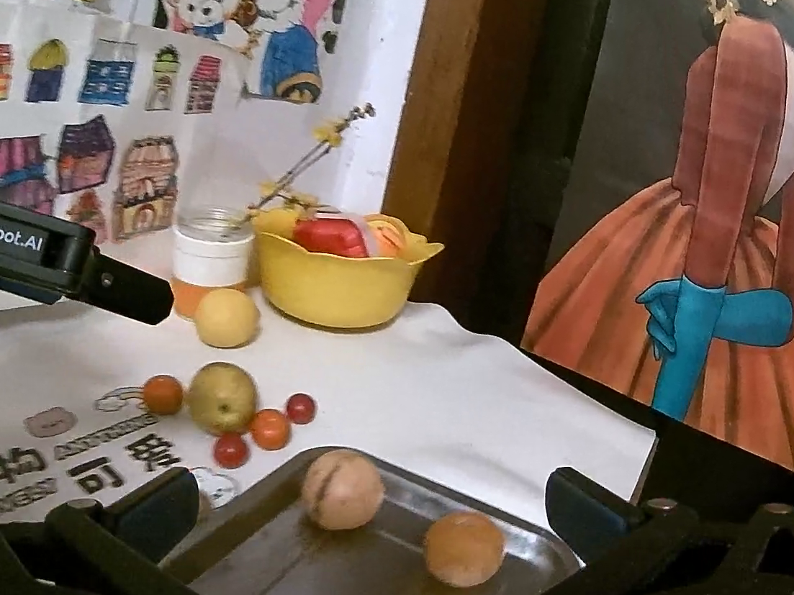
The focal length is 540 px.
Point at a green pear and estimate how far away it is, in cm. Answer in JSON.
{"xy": [222, 398], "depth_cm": 35.5}
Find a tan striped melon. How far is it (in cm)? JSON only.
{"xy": [341, 491], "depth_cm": 30.8}
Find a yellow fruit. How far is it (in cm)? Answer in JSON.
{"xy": [227, 317], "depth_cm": 48.6}
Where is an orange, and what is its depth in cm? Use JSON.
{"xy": [464, 547], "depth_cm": 27.7}
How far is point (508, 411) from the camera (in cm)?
50.5
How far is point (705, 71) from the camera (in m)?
0.597
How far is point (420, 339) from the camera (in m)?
0.613
